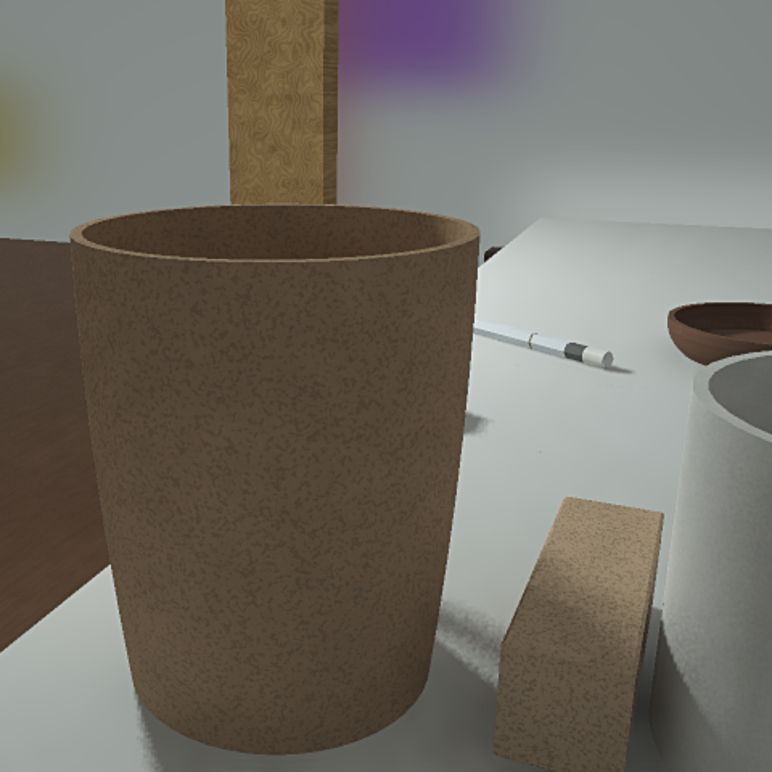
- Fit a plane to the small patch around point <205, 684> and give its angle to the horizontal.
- Around 85 degrees.
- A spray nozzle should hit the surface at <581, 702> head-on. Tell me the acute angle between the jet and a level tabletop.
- Around 0 degrees.
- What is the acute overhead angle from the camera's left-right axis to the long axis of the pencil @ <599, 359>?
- Around 49 degrees.
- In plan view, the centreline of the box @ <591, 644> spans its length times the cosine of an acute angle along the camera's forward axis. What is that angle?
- Around 19 degrees.
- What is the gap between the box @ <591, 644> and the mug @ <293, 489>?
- Around 0.018 m.
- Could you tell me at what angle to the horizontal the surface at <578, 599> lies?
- Around 0 degrees.
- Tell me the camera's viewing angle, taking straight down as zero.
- Around 72 degrees.
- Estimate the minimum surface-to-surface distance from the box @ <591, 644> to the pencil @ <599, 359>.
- Around 0.229 m.
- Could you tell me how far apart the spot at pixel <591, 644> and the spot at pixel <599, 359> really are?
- Around 0.305 m.
